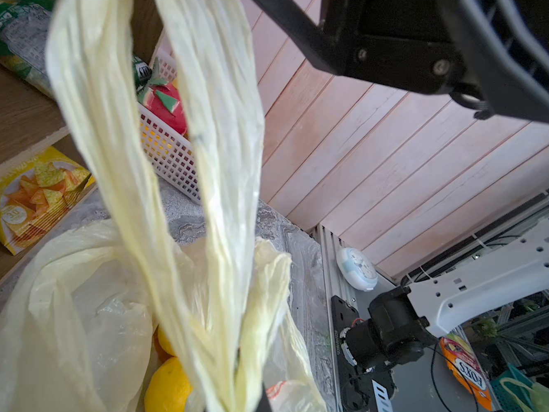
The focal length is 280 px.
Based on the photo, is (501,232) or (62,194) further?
(501,232)

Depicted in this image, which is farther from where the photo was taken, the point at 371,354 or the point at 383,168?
the point at 383,168

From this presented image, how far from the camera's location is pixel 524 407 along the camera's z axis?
933 millimetres

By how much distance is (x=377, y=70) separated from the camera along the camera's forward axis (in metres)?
0.147

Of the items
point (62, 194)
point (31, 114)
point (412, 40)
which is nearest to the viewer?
point (412, 40)

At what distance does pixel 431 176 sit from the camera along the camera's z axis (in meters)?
0.696

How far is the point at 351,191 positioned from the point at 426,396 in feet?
1.373

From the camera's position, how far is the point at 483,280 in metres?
0.399

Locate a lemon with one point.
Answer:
(167, 395)

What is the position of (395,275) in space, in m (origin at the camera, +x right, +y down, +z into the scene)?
(0.342, 0.188, 0.857)

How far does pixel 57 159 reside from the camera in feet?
0.971

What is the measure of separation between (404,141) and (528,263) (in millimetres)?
342

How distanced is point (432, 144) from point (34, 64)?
27.71 inches

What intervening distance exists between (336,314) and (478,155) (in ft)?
1.479

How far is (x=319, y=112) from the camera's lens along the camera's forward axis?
0.631m

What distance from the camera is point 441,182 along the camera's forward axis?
70.2 cm

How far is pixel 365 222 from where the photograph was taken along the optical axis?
77.1 cm

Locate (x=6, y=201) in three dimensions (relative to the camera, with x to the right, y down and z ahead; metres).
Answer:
(-0.268, -0.004, 0.240)
